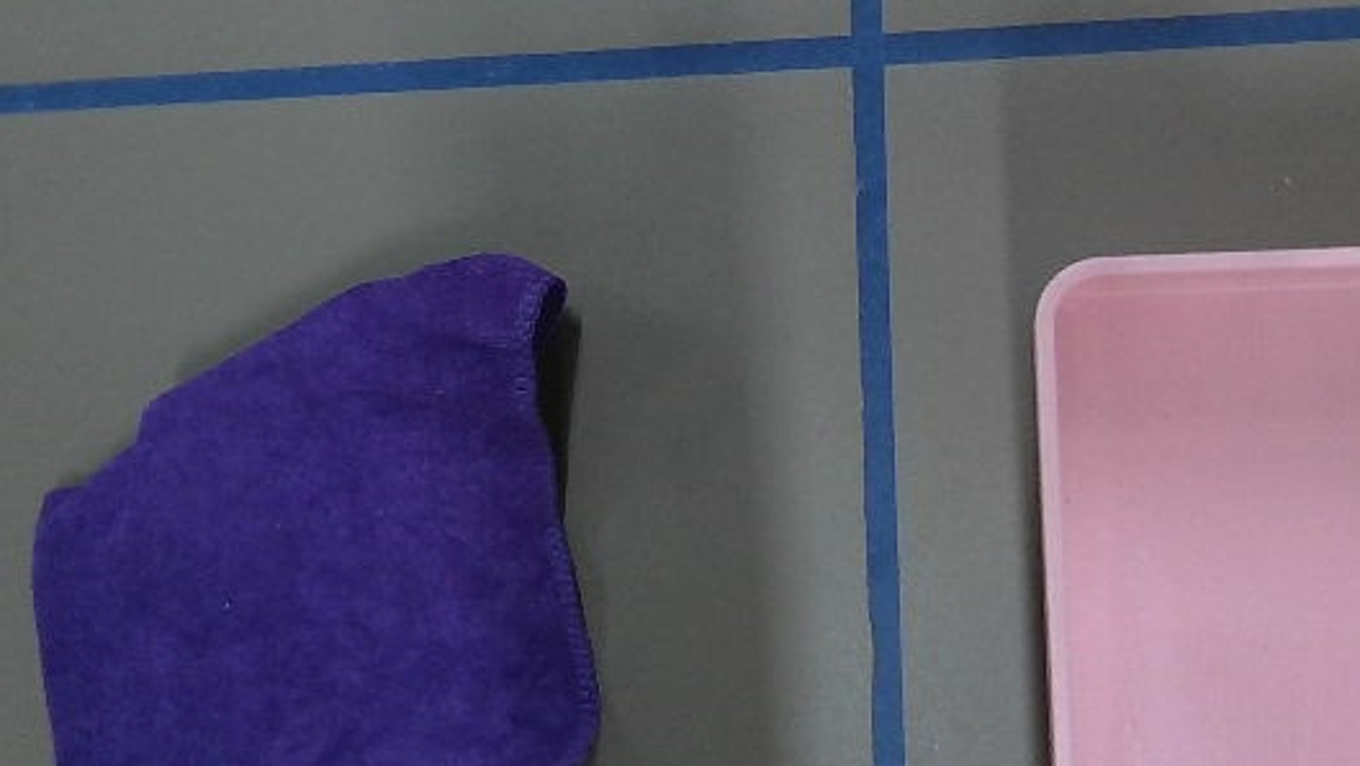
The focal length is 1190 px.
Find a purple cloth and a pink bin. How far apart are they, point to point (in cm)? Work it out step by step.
Purple cloth: pixel (312, 613), depth ≈ 39.3 cm
Pink bin: pixel (1327, 561), depth ≈ 35.8 cm
Offset in the image plane ≈ 32.0 cm
Depth offset = 39.3 − 35.8 = 3.5 cm
Total distance = √(offset in the image plane² + depth offset²) = √(32.0² + 3.5²) = 32.2 cm
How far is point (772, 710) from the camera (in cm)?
38.4
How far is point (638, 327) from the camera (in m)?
0.389
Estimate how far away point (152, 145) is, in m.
0.408
